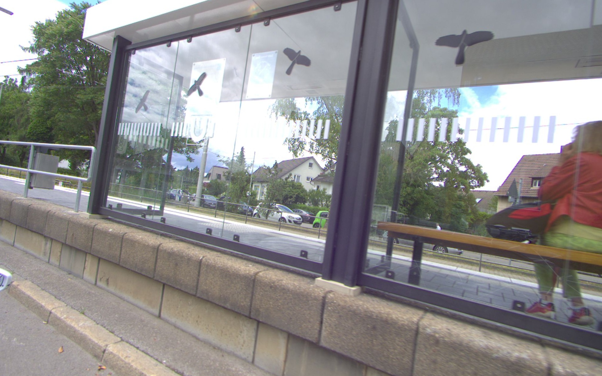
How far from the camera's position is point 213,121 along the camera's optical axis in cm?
311

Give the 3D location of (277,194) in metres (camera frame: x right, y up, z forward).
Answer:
(-1.61, 0.10, 19.62)

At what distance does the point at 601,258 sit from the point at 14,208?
6.72 metres

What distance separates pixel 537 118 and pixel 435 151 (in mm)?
26445

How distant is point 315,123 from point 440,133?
0.96 meters

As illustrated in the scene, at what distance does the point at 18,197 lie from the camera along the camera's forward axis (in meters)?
5.59

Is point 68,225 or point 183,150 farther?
point 183,150

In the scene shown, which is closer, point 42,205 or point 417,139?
point 417,139

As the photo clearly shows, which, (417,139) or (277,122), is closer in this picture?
(417,139)

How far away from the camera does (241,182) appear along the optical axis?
20119mm

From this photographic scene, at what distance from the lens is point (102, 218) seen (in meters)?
4.07

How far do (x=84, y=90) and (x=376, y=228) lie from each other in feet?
112

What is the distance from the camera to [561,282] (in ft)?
7.22

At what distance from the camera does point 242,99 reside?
2.88m

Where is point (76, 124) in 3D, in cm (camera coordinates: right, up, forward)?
(-2068, 631, 2837)

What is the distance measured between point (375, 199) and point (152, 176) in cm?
2931

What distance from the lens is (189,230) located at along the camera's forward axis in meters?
4.19

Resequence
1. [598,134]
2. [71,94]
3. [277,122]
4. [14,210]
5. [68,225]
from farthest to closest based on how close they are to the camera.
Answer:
1. [71,94]
2. [14,210]
3. [68,225]
4. [277,122]
5. [598,134]

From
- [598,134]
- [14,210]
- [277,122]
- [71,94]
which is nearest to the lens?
[598,134]

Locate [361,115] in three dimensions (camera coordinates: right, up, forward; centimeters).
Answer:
(42, 56, 222)

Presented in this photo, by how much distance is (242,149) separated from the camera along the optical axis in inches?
2963

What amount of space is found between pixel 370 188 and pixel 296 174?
56081mm

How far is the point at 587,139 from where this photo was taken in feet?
6.34
